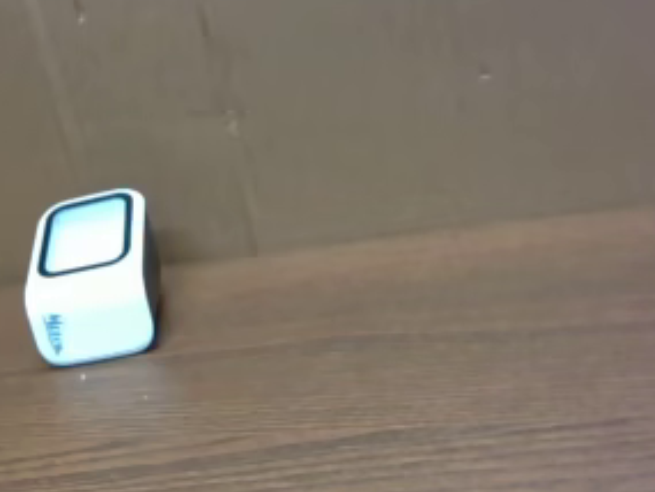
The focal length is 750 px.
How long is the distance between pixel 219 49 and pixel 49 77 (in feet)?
0.491

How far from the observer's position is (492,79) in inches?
22.77

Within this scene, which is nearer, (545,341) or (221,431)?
(221,431)

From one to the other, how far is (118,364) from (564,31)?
385 millimetres

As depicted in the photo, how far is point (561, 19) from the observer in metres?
0.558

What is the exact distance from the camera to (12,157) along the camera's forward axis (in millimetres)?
642

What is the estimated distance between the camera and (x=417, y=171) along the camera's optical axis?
2.009 ft

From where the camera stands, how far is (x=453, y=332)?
48.2 cm

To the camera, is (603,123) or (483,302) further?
(603,123)

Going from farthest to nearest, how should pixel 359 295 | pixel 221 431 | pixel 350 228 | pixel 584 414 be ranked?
pixel 350 228 > pixel 359 295 > pixel 221 431 > pixel 584 414

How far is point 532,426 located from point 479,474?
4.4 centimetres

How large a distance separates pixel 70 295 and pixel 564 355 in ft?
1.029

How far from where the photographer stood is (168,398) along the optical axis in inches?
18.10

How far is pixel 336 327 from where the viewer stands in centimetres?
50.8

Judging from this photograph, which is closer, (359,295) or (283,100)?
(359,295)

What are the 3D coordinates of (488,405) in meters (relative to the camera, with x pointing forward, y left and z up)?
(0.409, -0.082, -0.084)

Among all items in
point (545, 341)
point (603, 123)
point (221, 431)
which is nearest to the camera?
point (221, 431)

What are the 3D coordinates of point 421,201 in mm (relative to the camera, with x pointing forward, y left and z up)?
(622, -71, 34)

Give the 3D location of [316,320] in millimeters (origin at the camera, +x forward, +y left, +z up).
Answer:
(522, 9, -52)

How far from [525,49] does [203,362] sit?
314 mm

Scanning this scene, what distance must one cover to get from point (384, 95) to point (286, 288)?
0.534 feet

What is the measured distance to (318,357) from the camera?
477mm

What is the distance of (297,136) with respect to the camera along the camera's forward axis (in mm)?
609
